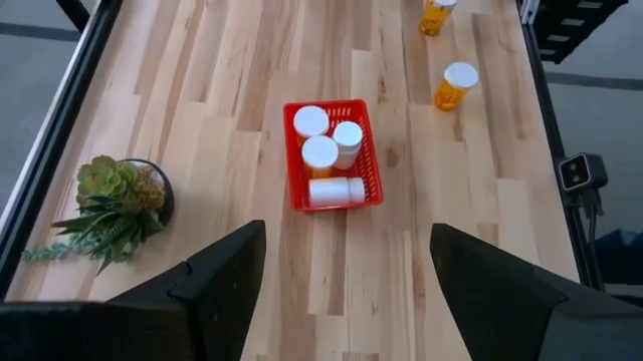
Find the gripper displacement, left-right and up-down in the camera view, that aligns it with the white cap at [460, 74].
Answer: right: 0.187m, up: 0.044m
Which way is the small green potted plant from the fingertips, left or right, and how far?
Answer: left: 0.219m
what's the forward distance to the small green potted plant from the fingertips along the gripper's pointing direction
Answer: about 0.218m
